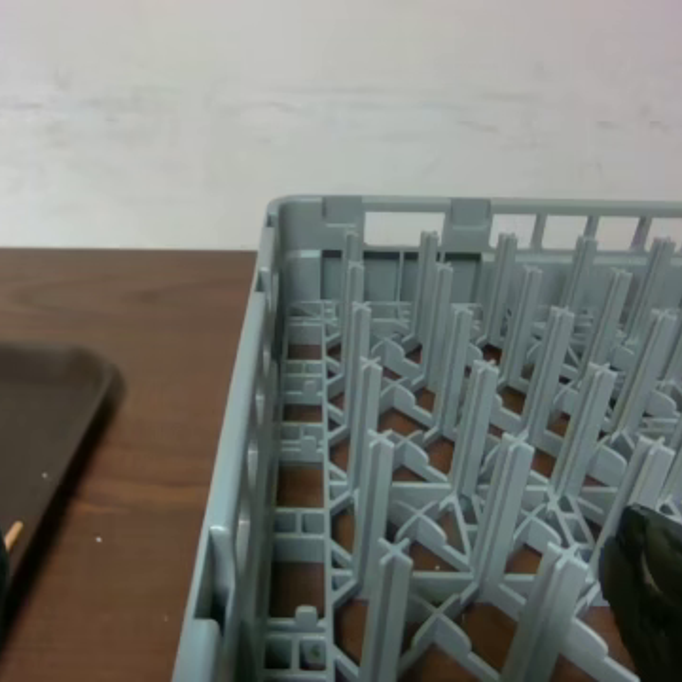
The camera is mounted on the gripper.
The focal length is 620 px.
Horizontally, the brown tray at [21, 400] is offset from the gripper to the left.
Only counting the approach direction, the brown tray at [21, 400] is forward of the fingertip plane by 27.3 cm.
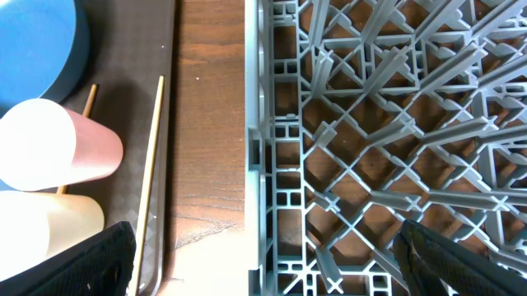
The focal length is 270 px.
Horizontally, the pink cup at [61, 150] is offset from the gripper to the left.
Only counting the approach direction, the blue plate at [44, 34] is forward of the fingertip plane by 28.2 cm.
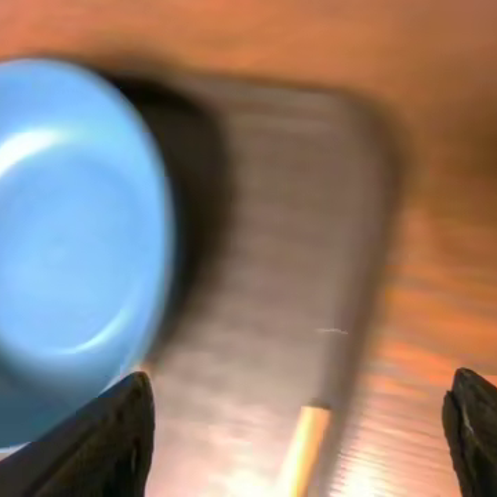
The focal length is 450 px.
Horizontally, the blue plate at [15, 256] is offset from the gripper to the left.
Only counting the approach direction, the blue plate at [15, 256] is forward of the fingertip plane by 18.0 cm.
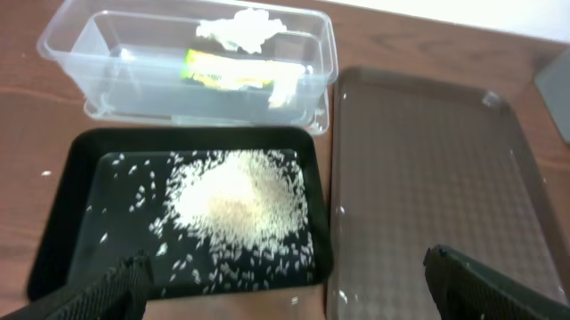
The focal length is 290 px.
Horizontally, the black tray at [93, 192] is offset from the gripper to the left.
Only counting the approach direction, the black tray at [93, 192] is forward of the fingertip plane by 20.4 cm.
